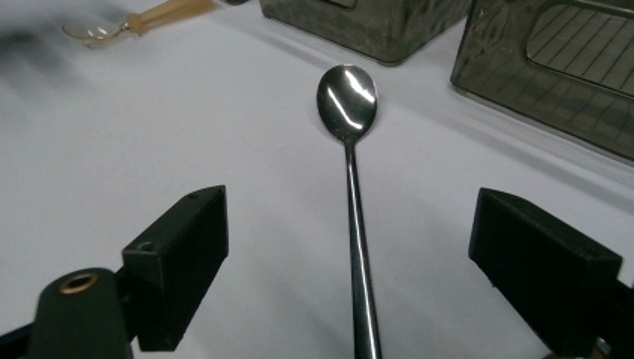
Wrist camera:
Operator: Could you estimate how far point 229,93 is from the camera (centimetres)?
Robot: 22.3 centimetres or so.
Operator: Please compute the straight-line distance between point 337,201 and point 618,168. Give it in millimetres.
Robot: Around 139 millimetres, point to point.
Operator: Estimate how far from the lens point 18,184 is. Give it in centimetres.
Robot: 18.5 centimetres from the camera.
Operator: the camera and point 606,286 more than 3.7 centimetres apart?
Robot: yep
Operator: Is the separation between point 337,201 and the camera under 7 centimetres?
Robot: nope
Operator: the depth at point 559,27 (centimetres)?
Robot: Looks like 18.8 centimetres.
